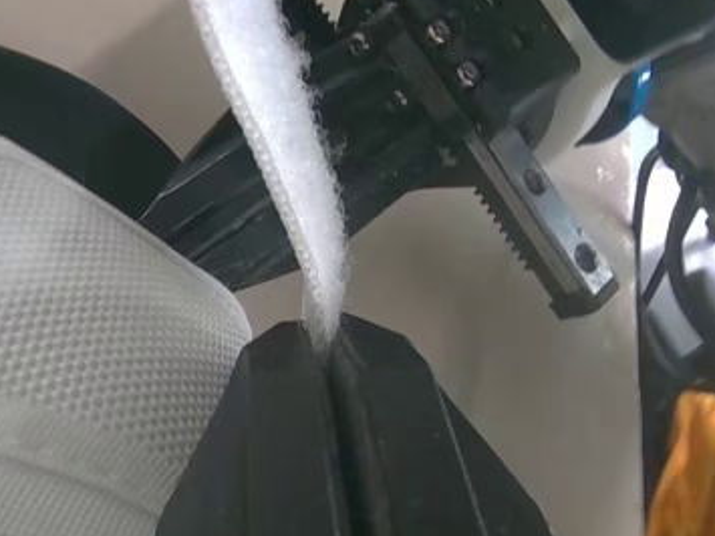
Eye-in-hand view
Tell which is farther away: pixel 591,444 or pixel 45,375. Pixel 591,444
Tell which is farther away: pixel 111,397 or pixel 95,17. Pixel 95,17
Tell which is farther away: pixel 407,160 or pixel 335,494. Pixel 407,160
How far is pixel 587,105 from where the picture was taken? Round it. About 0.18 m
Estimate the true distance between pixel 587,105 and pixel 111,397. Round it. About 0.12 m
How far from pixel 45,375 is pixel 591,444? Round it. About 0.21 m
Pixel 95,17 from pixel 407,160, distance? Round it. About 0.10 m
